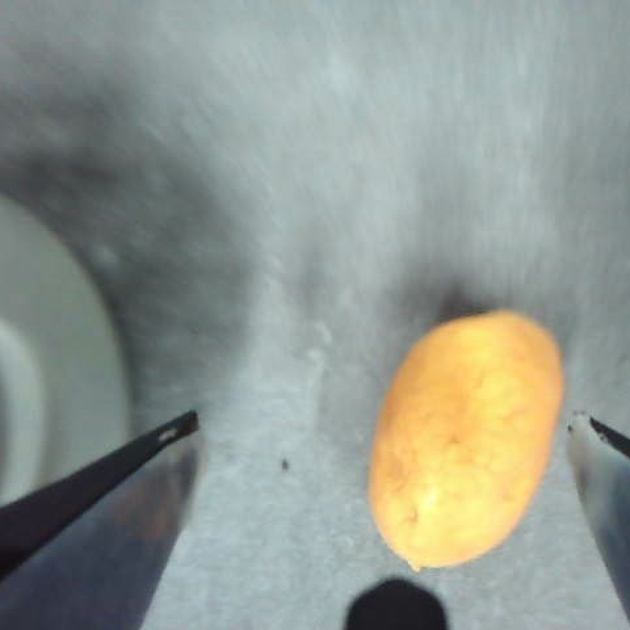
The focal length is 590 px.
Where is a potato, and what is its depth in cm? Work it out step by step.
Position in the image: (467, 435)
Edges: (434, 567), (492, 311)
Size in the image = sqrt((492 - 434)**2 + (567 - 311)**2) = 262 px
Actual size ~ 8.6 cm
Depth = focal length * actual size / size in the image = 590 * 8.6 / 262 = 19.4 cm
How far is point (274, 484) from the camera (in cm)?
24.5
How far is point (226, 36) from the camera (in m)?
0.29
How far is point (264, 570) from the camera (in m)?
0.24
